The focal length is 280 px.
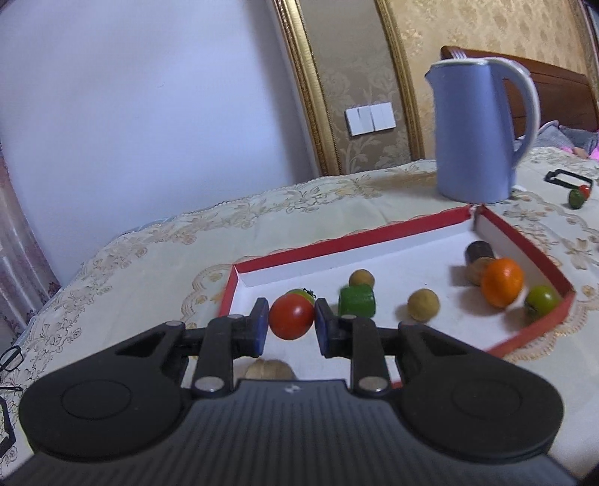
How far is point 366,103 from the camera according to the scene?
2.703ft

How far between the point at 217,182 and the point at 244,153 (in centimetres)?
13.7

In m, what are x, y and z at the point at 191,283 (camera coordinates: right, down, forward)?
(-0.145, 0.068, 0.381)

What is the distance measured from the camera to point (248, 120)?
2.857 ft

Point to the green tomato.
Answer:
[302,292]

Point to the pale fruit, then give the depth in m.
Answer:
(268, 369), 0.181 m

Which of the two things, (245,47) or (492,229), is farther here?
(245,47)

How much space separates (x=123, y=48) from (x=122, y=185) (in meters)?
0.51

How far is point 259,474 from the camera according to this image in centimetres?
3.5

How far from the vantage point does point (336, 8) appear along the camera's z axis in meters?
0.68

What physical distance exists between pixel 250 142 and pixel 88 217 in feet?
2.27

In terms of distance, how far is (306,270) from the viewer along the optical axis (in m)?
0.32

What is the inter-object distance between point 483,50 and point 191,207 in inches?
57.05

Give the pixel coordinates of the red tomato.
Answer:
(291, 316)

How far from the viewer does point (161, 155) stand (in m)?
0.86

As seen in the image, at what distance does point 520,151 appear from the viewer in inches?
12.23

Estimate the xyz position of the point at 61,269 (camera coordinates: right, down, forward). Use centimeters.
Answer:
(-101.8, 14.7, 91.7)

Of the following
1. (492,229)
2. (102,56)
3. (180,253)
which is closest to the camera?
(492,229)

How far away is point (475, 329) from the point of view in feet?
0.62
